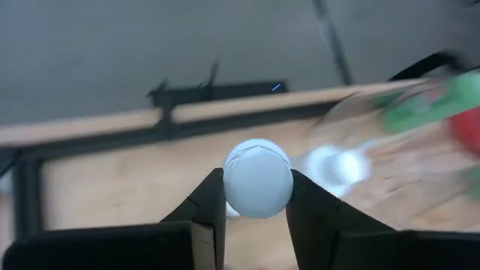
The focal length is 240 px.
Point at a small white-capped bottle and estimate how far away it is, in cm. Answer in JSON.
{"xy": [258, 178], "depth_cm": 8.9}
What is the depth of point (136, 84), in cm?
115.3
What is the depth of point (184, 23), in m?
1.321
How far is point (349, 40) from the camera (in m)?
1.692
